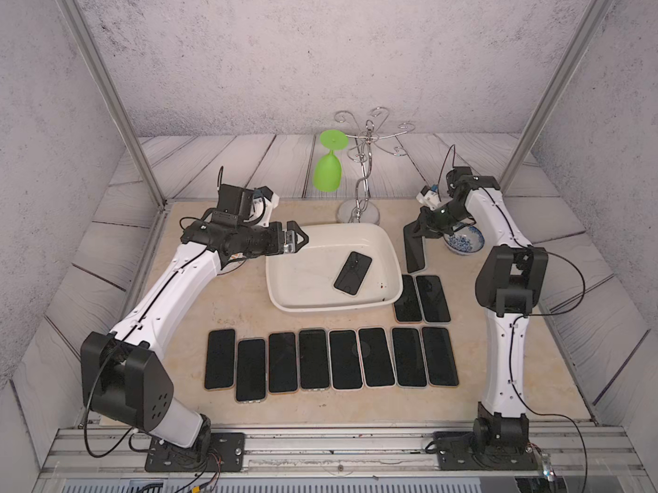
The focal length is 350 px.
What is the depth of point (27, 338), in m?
0.686
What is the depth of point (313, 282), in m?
1.023
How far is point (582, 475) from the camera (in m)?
0.710
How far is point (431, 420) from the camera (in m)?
0.793
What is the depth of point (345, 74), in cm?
94.1
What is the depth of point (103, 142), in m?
0.959
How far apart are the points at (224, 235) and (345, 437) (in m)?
0.539
